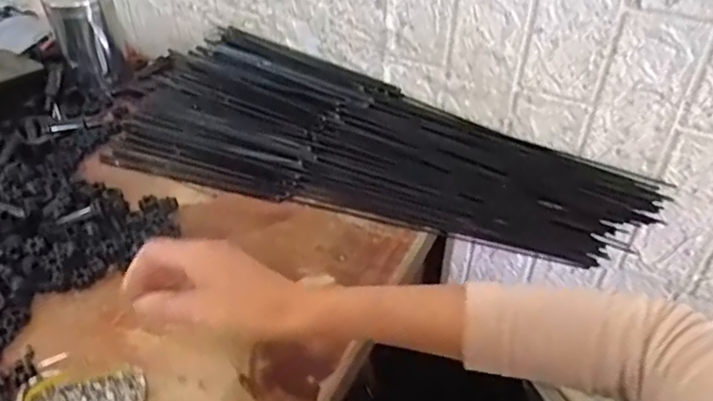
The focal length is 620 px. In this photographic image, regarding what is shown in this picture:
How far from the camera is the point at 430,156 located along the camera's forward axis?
0.641 meters

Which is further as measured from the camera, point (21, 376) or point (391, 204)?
point (391, 204)

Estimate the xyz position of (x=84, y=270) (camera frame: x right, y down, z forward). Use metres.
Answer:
(-0.241, 0.062, 0.547)

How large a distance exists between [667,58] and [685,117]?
6.0 cm

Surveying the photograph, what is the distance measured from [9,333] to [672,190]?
2.008 ft

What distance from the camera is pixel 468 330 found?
40.9 cm

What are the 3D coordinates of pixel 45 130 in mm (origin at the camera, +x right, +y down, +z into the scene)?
(-349, -79, 693)

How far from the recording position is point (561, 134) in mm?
626

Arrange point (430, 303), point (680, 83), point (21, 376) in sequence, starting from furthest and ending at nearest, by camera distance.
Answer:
point (680, 83), point (21, 376), point (430, 303)

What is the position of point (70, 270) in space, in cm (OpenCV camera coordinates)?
(-25.2, 6.2, 54.5)

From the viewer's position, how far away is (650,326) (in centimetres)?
37.8

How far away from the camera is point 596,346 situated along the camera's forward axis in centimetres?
38.2

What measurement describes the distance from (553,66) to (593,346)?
30.1cm

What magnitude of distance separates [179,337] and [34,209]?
0.659ft

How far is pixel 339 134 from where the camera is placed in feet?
2.192

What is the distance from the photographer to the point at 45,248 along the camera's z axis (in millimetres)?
548

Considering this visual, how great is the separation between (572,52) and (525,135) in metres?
0.104

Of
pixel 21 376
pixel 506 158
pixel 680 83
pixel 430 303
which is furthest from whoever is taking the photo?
pixel 506 158

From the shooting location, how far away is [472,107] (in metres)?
0.658

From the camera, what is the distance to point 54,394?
0.461m

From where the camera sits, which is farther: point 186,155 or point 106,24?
point 106,24

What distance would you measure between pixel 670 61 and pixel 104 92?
61.9 cm

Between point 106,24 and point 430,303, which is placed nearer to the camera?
point 430,303
